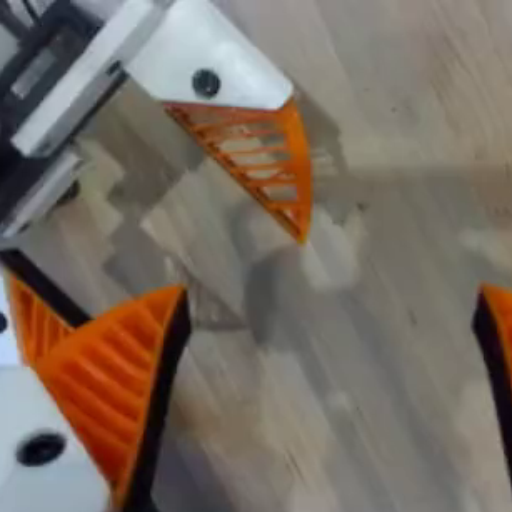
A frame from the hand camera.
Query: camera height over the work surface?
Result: 41.8 cm
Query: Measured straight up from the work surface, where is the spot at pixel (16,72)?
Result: 20.4 cm
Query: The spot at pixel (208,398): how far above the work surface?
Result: 0.0 cm
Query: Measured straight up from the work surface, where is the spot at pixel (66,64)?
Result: 20.0 cm
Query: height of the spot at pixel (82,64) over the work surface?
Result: 20.1 cm
